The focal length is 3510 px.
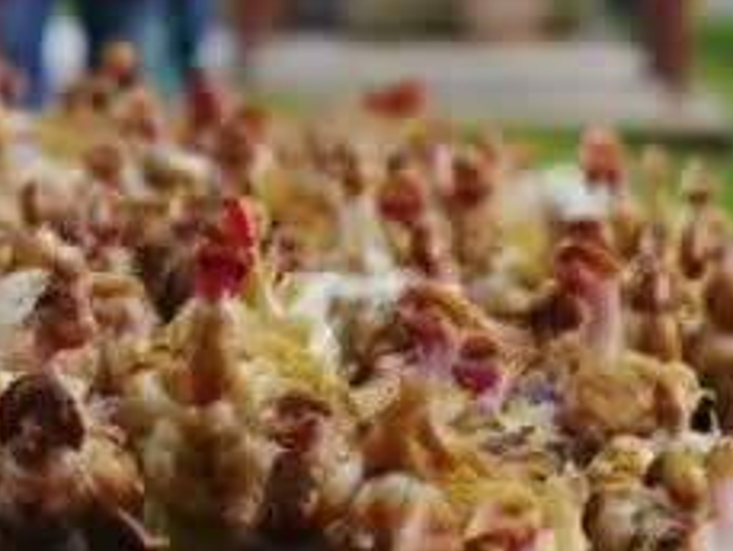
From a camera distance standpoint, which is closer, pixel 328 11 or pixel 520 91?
pixel 520 91

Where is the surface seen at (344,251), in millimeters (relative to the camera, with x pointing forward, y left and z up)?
(7197, 46, 49)

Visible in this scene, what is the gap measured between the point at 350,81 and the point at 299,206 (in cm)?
846

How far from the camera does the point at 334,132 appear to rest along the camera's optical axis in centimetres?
879

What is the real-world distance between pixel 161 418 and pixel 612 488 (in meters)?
0.77

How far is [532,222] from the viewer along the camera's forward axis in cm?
766

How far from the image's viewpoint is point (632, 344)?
6.38 metres

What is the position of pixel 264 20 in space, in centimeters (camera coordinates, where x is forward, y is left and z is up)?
(1646, 48, 119)

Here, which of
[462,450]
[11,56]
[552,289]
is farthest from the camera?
[11,56]

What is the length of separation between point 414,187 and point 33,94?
3944 millimetres

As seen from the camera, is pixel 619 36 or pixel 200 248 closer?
pixel 200 248

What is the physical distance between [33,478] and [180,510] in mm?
438

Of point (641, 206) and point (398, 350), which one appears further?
point (641, 206)

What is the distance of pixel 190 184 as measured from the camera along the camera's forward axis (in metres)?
7.63

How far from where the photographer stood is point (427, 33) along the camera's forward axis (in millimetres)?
17162

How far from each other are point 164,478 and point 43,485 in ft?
1.32

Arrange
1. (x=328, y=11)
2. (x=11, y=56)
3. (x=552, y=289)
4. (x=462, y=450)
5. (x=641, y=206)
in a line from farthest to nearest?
1. (x=328, y=11)
2. (x=11, y=56)
3. (x=641, y=206)
4. (x=552, y=289)
5. (x=462, y=450)

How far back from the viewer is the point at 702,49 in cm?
2045

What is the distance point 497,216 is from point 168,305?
1.15 metres

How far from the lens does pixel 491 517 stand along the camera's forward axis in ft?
16.0

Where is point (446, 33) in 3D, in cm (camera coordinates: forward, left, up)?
(1716, -39, 118)

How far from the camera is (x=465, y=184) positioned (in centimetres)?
748

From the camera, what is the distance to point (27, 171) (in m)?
7.84
